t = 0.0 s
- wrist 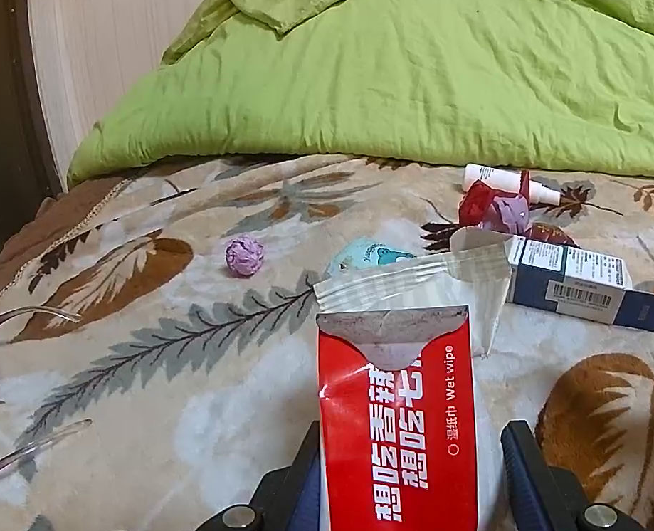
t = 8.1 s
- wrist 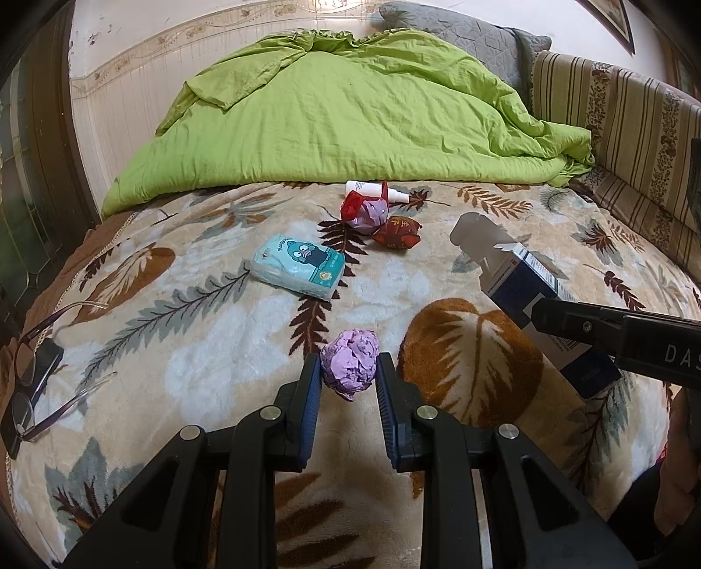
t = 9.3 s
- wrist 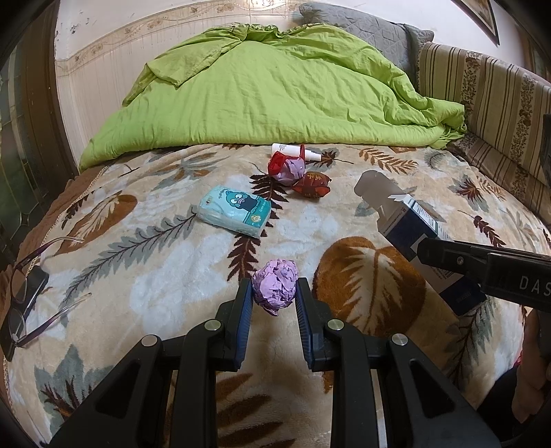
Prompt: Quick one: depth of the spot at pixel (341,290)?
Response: 171 mm

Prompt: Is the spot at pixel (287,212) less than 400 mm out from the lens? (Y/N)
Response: Y

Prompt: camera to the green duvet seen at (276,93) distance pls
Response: 472 mm

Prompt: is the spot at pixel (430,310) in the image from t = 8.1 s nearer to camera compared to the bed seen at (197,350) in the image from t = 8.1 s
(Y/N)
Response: N

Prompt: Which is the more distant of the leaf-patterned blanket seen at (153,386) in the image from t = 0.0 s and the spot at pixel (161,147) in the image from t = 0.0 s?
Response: the spot at pixel (161,147) in the image from t = 0.0 s

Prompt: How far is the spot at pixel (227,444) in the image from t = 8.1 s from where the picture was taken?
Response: 66 mm

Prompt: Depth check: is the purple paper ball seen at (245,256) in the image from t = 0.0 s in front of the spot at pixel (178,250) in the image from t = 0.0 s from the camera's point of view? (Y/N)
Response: Y

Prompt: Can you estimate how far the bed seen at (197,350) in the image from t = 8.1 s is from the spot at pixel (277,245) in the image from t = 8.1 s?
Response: 114 mm

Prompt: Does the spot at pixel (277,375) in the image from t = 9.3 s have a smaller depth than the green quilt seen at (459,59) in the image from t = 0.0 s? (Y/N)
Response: Y

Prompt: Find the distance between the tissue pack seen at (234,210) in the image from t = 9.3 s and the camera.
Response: 222 mm

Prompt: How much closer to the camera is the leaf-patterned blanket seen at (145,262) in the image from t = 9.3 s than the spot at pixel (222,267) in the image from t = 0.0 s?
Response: 141 mm

